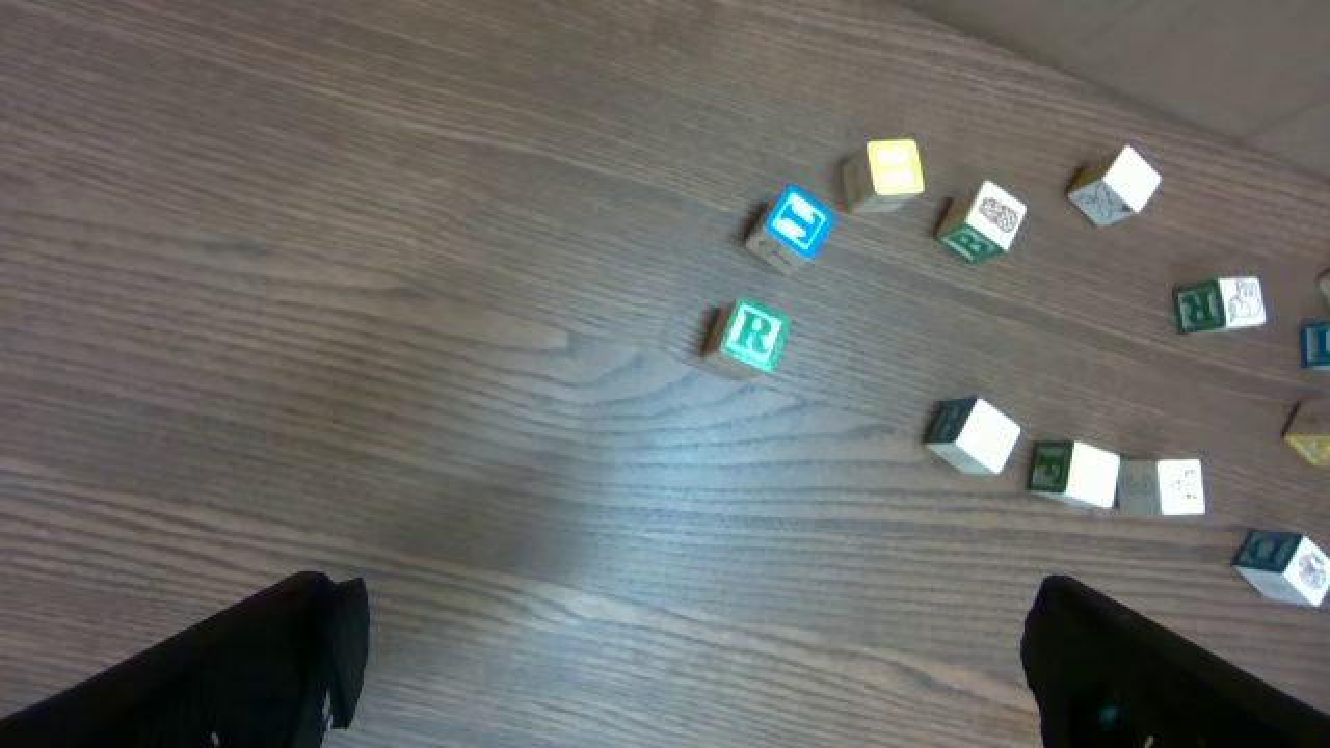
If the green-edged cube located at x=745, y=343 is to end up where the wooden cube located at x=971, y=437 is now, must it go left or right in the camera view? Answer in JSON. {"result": "right"}
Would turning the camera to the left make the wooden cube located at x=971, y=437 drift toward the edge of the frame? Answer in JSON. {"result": "yes"}
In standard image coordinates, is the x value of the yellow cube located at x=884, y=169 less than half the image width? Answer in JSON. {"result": "no"}
